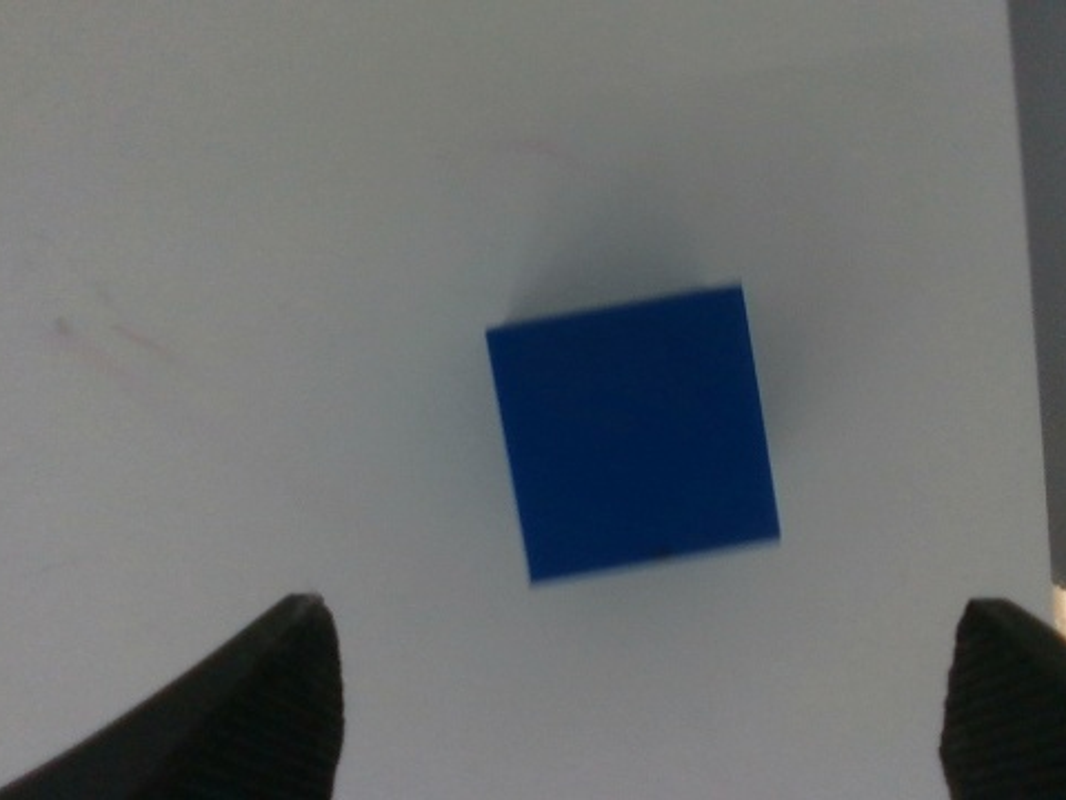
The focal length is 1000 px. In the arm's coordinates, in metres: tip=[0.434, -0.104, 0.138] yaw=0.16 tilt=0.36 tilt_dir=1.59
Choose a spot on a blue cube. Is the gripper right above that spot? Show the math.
Blue cube: at (634, 430)
Spot straight below the gripper: (603, 574)
Offset right in the picture ≈ 0.005 m
Offset up in the picture ≈ 0.027 m
Picture right, in the arm's axes = (cos(yaw), sin(yaw)) = (cos(0.16), sin(0.16)) = (0.987, 0.159)
Picture up, in the arm's axes = (-sin(yaw), cos(yaw)) = (-0.159, 0.987)
Move = offset right × picture right + offset up × picture up = 0.005 × (0.987, 0.159) + 0.027 × (-0.159, 0.987) = (0.001, 0.027) m
Target = tip + move = (0.434, -0.104) + (0.001, 0.027) = (0.435, -0.077) m
Distance to move = √(0.001² + 0.027²) = 0.027 m
Lined up (within 0.02 m)? 0.027 ≥ 0.02, so no
